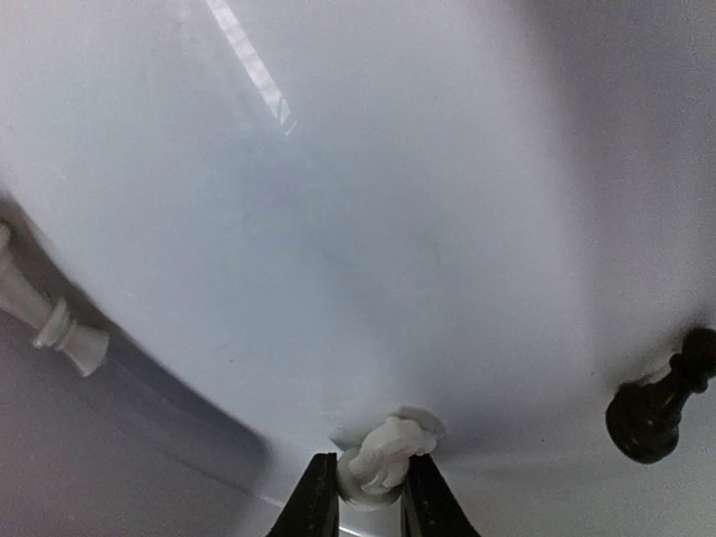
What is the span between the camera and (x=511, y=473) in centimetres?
8.6

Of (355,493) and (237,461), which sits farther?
(237,461)

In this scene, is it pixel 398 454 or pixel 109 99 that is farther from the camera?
pixel 398 454

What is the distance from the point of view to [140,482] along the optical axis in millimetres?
80

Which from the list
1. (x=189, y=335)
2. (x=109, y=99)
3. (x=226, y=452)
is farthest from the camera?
(x=226, y=452)

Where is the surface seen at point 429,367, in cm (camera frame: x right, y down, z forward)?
(1.0, 1.6, 5.8)

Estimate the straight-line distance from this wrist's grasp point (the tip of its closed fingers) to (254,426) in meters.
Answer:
0.033

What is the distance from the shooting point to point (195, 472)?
9.3 cm

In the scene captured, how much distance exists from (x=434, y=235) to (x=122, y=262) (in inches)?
1.88

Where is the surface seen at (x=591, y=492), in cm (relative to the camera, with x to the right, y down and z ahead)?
(6.3, 6.3, 7.9)

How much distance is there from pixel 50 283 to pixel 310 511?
0.070m

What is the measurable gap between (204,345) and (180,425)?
0.043 m

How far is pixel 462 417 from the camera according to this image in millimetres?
69

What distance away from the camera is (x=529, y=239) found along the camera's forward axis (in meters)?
0.038

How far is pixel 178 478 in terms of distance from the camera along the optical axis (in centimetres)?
8.9

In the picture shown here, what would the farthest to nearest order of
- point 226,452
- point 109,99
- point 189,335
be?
point 226,452
point 189,335
point 109,99

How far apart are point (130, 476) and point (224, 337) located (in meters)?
0.062

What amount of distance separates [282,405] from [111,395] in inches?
1.80

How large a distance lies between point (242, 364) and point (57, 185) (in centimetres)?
4.5

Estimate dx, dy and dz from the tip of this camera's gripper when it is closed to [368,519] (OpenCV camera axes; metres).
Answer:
(0.000, 0.019, 0.001)

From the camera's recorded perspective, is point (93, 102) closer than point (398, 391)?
Yes

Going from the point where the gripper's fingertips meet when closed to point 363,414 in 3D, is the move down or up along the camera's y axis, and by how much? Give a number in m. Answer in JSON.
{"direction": "up", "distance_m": 0.024}

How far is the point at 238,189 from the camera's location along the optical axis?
0.039m

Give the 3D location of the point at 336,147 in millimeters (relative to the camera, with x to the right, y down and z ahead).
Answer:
(-3, -11, 34)

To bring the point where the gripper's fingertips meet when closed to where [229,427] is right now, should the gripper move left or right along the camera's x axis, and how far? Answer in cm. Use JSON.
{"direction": "left", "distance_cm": 3.9}

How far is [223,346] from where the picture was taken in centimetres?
6.4

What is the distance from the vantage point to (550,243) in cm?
3.8
